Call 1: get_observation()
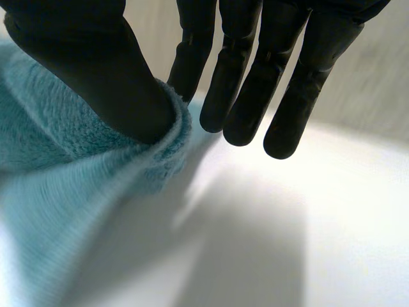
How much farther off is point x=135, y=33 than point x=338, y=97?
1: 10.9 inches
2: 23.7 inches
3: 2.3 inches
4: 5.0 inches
4
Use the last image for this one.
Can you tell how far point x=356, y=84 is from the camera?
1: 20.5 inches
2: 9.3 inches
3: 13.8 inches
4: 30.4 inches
1
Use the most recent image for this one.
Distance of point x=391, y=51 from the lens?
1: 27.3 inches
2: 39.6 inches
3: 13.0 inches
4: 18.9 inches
4
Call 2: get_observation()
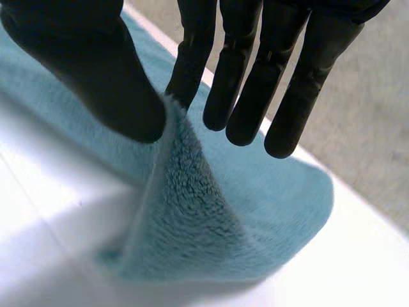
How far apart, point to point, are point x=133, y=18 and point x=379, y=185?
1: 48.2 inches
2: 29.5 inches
2
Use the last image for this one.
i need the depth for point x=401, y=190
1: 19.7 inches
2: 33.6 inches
1
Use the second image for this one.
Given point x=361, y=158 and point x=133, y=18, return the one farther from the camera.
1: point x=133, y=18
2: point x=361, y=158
1
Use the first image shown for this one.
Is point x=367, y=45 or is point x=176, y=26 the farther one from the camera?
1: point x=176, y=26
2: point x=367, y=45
1
